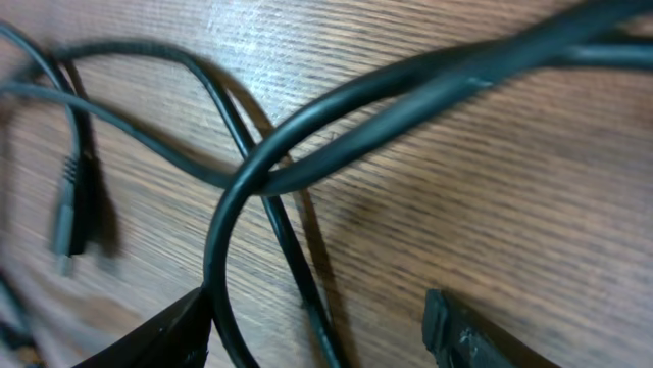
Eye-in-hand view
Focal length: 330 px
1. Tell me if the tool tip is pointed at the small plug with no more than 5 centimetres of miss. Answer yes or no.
no
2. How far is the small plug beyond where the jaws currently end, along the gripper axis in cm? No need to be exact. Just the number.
5
